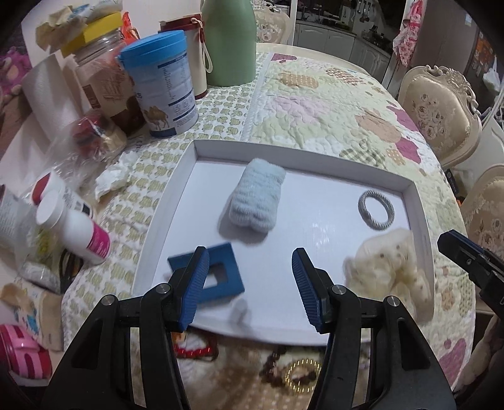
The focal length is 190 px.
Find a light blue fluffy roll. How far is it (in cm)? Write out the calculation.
Location: (256, 195)
Edges: (235, 188), (278, 200)
Size in pixels = sqrt((278 - 235)^2 + (200 - 188)^2) = 45 px
Actual size ≈ 4.8 cm
Depth = focal length * actual size / size in pixels = 190 * 4.8 / 45 = 20.3 cm
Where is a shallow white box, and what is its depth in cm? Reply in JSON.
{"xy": [319, 218], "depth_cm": 22.4}
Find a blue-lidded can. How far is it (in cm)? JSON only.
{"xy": [156, 63], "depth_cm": 18.7}
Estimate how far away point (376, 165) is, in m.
0.27
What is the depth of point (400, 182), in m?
0.23
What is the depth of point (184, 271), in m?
0.09
